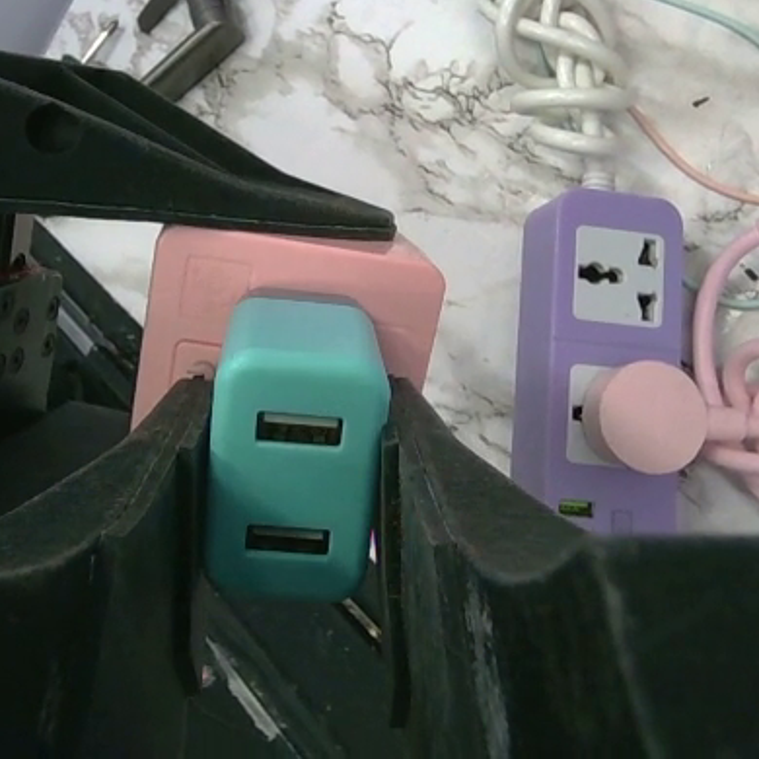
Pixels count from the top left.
If this image were projected onto a see-through screen, is the purple power strip on the left or right for viewers on the projector's side?
right
Which direction, left or right, would you tug the purple power strip to get it farther from the middle of the image?
right
To push the pink cube socket out of the shot without it ever being centred, should the camera turn right or left?
right
With a depth crop keeping only points closer than some threshold, which of the pink cube socket or the purple power strip could be kept while the other is removed?
the pink cube socket
Which of the image's two halves, left or right, should you print if you want the pink cube socket in the print?
left
